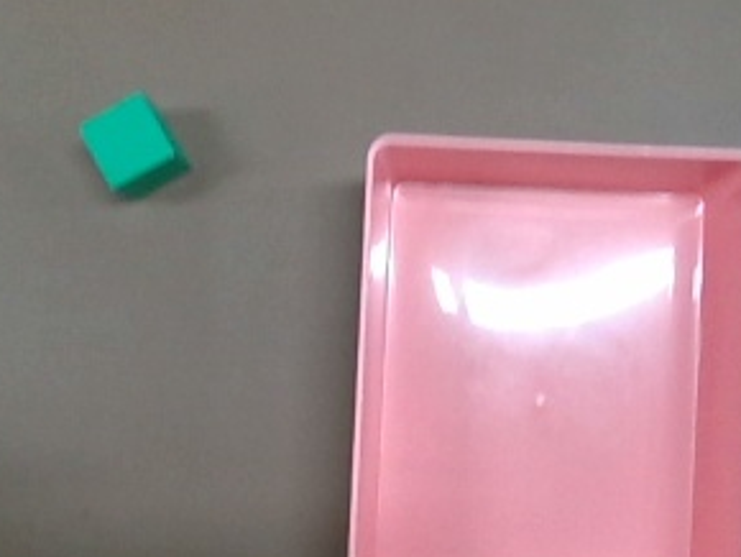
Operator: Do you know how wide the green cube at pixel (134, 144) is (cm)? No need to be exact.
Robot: 5 cm.
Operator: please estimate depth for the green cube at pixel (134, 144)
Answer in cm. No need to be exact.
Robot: 65 cm.
